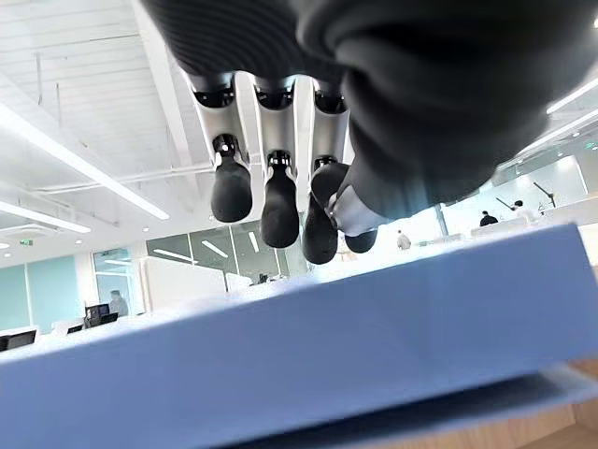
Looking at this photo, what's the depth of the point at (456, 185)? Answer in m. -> 0.066 metres or so.
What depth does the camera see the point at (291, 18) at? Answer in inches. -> Approximately 2.3 inches.
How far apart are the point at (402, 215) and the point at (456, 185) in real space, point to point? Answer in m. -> That's roughly 0.021 metres.
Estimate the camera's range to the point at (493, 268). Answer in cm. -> Roughly 6.3 centimetres.
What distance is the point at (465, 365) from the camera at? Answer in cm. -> The depth is 4.7 centimetres.
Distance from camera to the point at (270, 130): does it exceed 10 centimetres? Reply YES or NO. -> YES
